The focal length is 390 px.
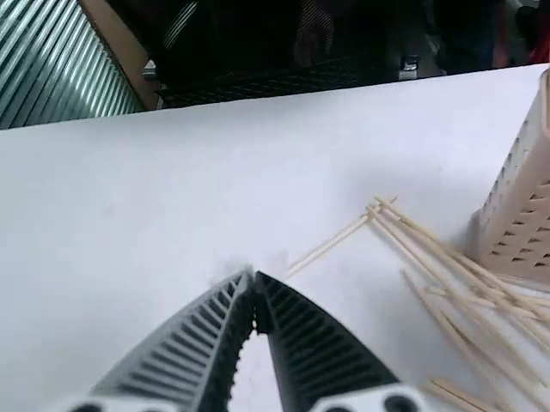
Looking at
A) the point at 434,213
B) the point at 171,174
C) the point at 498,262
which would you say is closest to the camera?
the point at 498,262

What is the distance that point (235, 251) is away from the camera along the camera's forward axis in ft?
1.22

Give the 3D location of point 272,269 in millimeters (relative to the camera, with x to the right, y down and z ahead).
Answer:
(-2, 58, 354)

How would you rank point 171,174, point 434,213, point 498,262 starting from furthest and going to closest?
point 171,174, point 434,213, point 498,262

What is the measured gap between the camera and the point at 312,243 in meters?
0.36

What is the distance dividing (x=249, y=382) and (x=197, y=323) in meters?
0.22

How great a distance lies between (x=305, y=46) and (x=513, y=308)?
471mm

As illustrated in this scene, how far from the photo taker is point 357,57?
0.63 meters

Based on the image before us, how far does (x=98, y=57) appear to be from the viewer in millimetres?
1013

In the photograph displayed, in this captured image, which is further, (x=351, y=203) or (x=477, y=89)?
(x=477, y=89)

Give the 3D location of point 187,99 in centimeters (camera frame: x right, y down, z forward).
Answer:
(-17.0, -20.7, 75.7)

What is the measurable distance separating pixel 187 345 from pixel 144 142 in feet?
1.39

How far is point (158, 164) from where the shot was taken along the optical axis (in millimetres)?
453

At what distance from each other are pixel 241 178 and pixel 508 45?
143.1 centimetres

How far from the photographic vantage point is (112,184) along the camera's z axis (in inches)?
17.48

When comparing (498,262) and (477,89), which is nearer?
(498,262)

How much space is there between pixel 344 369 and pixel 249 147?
379 mm

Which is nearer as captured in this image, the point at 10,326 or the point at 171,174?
the point at 10,326

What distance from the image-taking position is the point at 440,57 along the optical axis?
2.239ft

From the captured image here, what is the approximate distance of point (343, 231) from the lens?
36.7 centimetres

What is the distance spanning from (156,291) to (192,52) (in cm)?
46.3

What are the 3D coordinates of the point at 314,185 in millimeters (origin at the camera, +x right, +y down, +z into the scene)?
(42, -21, 404)

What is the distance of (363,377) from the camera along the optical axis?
0.09m
